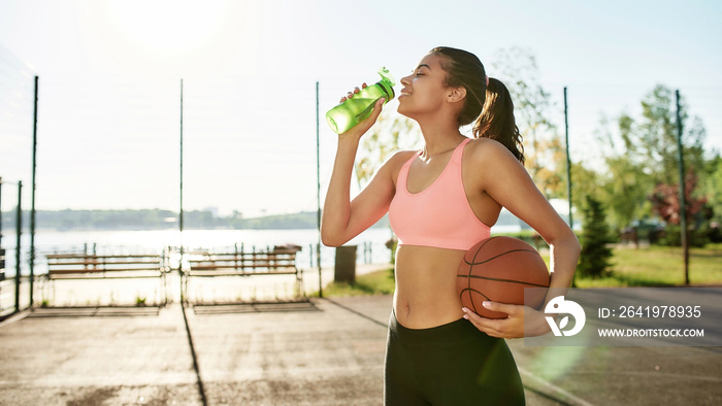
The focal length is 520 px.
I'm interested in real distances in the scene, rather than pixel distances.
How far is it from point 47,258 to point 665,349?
32.3 feet

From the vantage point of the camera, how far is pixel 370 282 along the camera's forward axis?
11.7 meters

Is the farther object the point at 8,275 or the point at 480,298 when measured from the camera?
the point at 8,275

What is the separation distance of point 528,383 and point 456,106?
3.57 m

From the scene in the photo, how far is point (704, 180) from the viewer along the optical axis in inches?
1528

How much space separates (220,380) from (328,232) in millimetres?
3407

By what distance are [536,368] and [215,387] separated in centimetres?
307

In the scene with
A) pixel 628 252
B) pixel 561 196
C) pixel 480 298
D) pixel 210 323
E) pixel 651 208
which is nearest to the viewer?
pixel 480 298

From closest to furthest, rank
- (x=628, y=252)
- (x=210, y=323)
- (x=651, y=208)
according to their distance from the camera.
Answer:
(x=210, y=323) → (x=628, y=252) → (x=651, y=208)

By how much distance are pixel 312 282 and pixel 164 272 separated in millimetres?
3786

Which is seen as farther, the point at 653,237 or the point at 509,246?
the point at 653,237

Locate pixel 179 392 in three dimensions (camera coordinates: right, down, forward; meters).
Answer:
(-1.57, 1.64, 4.50)

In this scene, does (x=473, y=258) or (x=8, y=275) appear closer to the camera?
(x=473, y=258)

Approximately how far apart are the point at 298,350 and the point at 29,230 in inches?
235

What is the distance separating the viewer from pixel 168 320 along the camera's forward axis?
25.7 feet

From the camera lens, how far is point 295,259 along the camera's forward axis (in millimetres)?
10258

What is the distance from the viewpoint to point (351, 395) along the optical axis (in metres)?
4.40

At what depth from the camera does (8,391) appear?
15.0 ft

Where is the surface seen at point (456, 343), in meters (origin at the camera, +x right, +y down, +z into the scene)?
(0.31, 0.46, 1.70)

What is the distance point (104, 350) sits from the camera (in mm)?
5984

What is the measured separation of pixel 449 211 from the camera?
169cm

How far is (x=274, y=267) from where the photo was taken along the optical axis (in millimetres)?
9961

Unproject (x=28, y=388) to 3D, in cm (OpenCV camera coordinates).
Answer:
(-296, 166, 462)
